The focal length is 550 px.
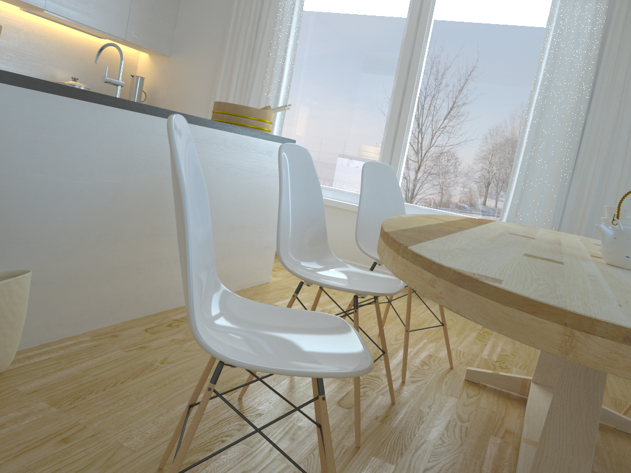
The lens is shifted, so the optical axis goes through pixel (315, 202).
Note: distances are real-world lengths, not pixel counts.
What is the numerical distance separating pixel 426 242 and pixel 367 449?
2.81 ft

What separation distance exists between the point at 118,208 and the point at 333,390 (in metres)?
1.13

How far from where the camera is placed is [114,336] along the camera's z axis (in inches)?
87.3

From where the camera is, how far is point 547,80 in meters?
3.83

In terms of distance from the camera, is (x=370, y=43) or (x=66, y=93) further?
(x=370, y=43)

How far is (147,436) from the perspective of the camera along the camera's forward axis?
5.07ft

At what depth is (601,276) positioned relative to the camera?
1181 millimetres

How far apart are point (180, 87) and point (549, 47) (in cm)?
322

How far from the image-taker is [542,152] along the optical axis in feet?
12.5

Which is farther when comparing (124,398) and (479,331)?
(479,331)

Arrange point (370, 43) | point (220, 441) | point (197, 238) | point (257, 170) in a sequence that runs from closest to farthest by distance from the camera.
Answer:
1. point (197, 238)
2. point (220, 441)
3. point (257, 170)
4. point (370, 43)

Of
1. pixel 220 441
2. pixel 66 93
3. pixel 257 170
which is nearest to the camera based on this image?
pixel 220 441

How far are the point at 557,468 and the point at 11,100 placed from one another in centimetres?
180

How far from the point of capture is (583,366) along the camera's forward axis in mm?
1134

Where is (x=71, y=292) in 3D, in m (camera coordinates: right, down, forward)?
(-0.94, 0.35, 2.09)

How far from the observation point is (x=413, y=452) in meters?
1.74

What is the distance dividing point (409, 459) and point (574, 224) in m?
2.58

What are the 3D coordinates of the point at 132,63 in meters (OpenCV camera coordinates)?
(-1.79, -1.35, 5.33)

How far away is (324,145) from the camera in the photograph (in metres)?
4.67

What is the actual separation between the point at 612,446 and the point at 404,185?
2.58 m

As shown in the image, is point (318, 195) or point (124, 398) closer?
point (124, 398)

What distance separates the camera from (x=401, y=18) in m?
4.40

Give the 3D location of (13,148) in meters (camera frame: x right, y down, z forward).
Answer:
(-0.97, -0.17, 1.76)
